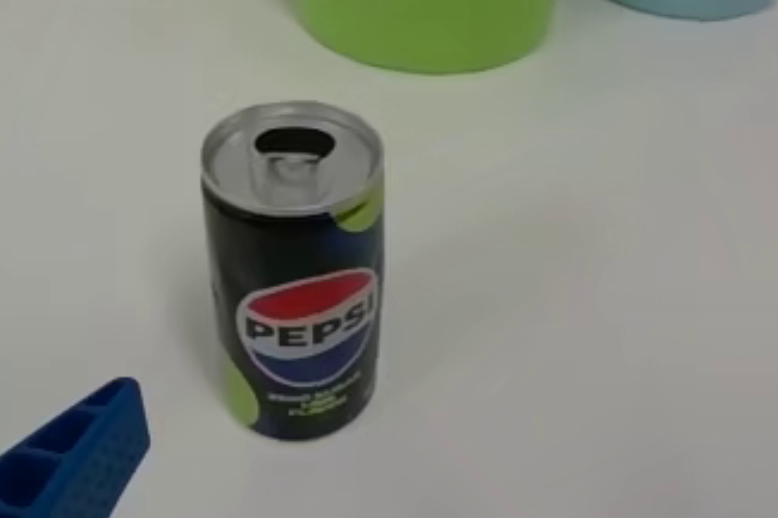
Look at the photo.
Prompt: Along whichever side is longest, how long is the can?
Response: 0.110 m.

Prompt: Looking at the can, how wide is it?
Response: 0.050 m.

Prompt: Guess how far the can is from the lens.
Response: 0.263 m.

